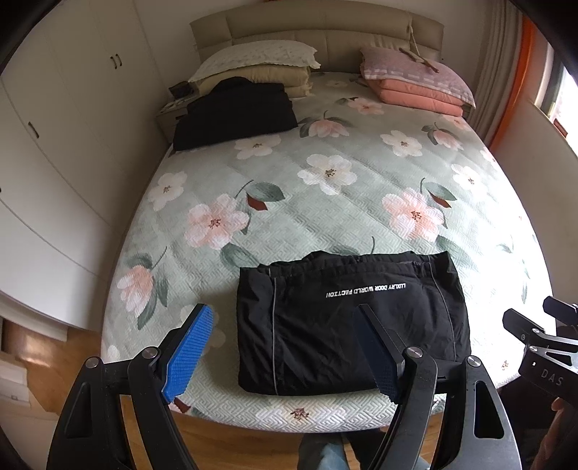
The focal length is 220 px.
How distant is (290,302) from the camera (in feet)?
1.499

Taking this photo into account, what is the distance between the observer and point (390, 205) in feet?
2.128

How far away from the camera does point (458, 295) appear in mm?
410

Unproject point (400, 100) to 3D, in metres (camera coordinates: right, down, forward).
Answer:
(0.662, -0.837, 0.961)

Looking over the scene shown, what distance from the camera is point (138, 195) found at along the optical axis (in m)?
1.505

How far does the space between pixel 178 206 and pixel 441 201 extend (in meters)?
0.956

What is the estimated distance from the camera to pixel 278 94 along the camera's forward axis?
89.5cm

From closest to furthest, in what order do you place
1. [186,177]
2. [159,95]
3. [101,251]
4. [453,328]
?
[453,328] < [186,177] < [101,251] < [159,95]

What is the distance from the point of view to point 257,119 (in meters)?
0.880

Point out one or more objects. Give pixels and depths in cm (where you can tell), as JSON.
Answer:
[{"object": "black garment", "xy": [352, 318]}, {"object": "bed", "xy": [361, 203], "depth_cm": 66.5}]

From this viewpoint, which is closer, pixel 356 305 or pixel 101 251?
pixel 356 305

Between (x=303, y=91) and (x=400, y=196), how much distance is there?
2.795 ft

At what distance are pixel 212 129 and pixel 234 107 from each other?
0.147m

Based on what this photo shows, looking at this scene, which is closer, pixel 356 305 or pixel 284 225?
pixel 356 305

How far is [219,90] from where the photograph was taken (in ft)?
3.120

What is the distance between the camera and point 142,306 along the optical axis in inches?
21.97

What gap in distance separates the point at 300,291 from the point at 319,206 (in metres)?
0.310

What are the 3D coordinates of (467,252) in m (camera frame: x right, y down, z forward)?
(0.582, 0.022, 0.540)
